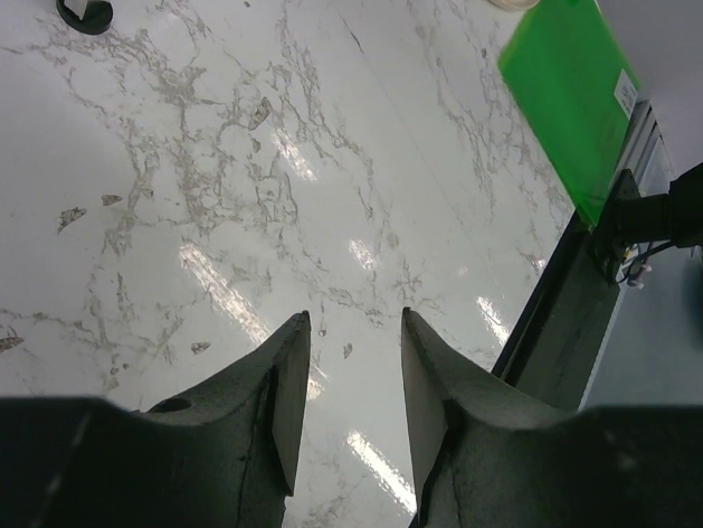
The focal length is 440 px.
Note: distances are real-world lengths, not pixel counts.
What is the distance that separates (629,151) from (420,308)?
543mm

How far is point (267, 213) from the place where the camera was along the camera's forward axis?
0.911 ft

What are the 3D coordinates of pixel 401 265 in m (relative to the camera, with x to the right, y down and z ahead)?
(0.040, 0.001, 0.347)

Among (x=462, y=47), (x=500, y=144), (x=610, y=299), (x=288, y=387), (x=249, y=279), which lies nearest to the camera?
(x=288, y=387)

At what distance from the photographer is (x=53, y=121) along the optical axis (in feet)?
0.692

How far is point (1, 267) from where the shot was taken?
19.4cm

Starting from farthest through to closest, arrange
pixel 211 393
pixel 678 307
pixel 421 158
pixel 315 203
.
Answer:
pixel 678 307, pixel 421 158, pixel 315 203, pixel 211 393

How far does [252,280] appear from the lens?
10.52 inches

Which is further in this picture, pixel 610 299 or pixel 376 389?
pixel 610 299

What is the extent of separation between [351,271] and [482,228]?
167mm

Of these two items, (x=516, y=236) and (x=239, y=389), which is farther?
(x=516, y=236)

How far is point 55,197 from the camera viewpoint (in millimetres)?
209

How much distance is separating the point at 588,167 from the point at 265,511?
0.609 m

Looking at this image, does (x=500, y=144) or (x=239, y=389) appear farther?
(x=500, y=144)

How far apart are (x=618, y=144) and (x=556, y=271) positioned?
258mm

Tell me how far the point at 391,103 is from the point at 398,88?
1.7 centimetres

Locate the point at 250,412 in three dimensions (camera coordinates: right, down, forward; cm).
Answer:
(-1.6, 2.4, 7.1)

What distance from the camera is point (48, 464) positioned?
32mm

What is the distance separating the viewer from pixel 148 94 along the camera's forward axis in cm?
23.9

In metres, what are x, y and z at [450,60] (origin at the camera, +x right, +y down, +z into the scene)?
(0.094, -0.191, 0.409)

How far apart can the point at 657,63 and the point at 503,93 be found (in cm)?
46.4

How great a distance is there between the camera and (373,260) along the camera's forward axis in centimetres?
32.9

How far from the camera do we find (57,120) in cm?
21.2
